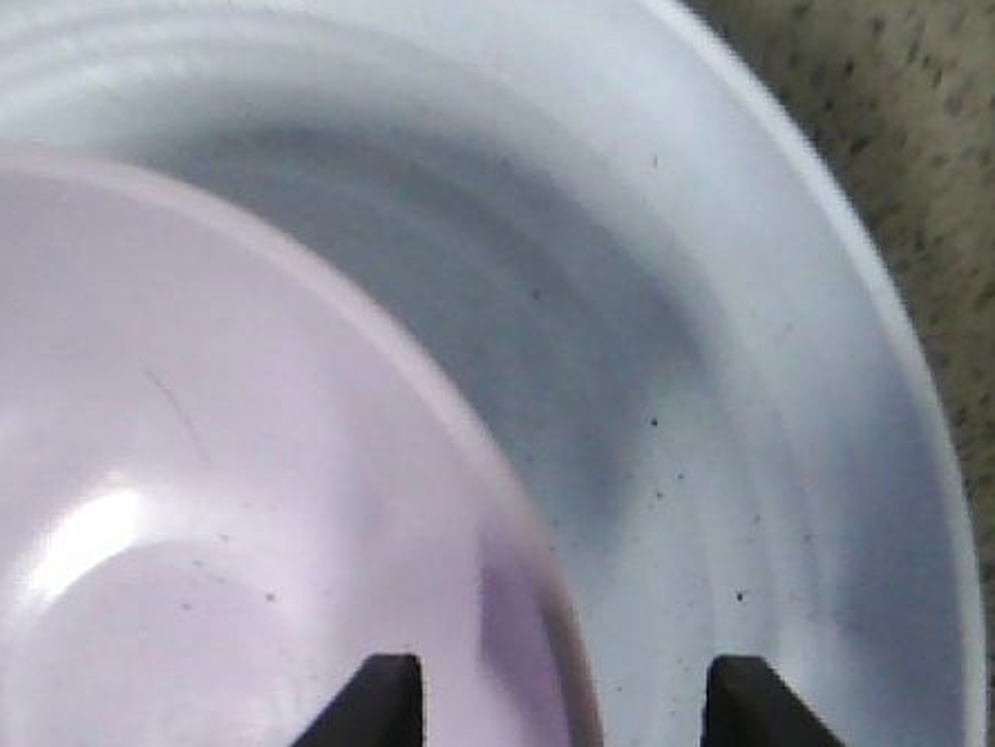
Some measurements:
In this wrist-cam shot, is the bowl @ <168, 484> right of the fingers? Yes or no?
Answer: No.
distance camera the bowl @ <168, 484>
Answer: Approximately 15.9 cm.
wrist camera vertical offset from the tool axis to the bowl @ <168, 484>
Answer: Up by 1.1 cm.
